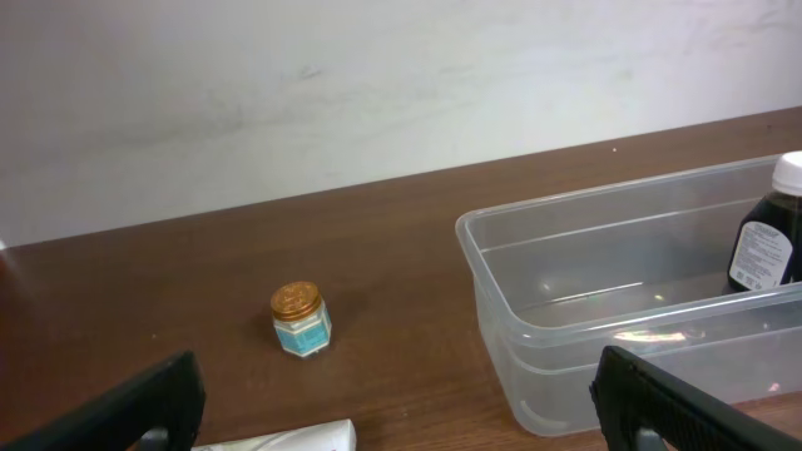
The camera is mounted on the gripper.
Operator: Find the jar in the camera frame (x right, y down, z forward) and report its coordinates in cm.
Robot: (-7.7, 7.5, 31.5)
